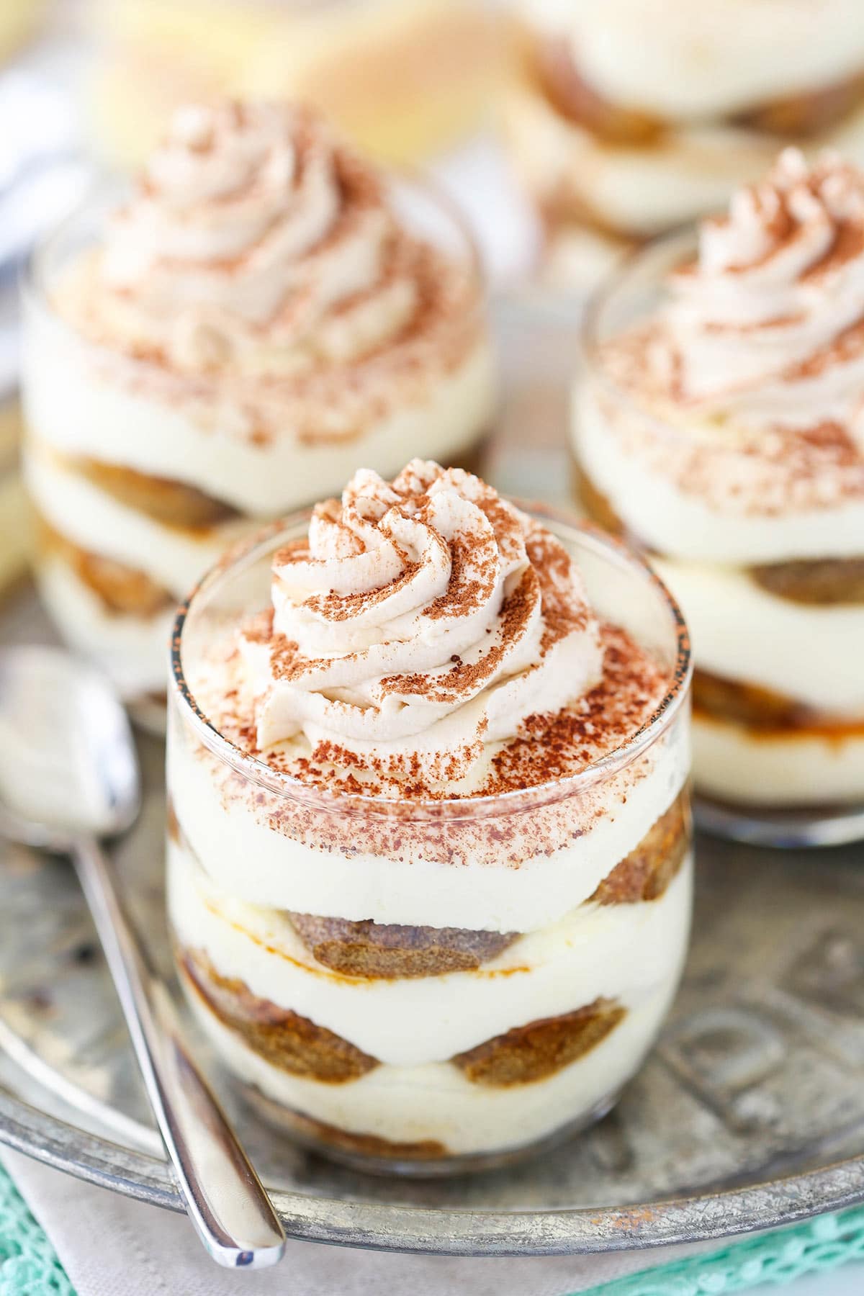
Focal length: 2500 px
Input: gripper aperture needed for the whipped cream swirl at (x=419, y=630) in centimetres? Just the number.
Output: 4.9
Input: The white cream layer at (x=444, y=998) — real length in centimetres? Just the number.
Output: 7.0
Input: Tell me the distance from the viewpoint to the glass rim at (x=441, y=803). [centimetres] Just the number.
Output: 33.3
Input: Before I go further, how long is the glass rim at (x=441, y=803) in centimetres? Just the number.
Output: 7.3
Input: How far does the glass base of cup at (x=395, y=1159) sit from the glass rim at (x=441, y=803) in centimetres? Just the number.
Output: 7.3
